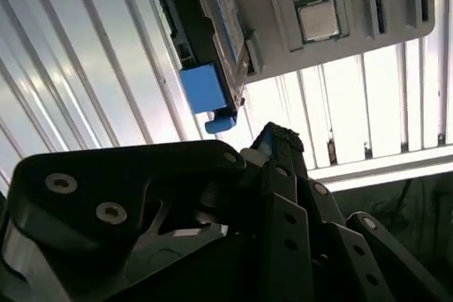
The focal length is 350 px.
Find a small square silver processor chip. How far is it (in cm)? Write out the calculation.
Pixel: (317, 15)
Edges: (314, 1), (323, 39)
Size in the image = √((323 - 314)² + (39 - 1)²) = 39 px
Real size ≈ 3.3 cm
Distance from the camera = focal length · real size / size in the image = 350 · 3.3 / 39 = 29.6 cm
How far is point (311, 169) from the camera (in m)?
0.41
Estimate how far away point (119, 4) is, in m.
0.33
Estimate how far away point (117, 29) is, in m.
0.34
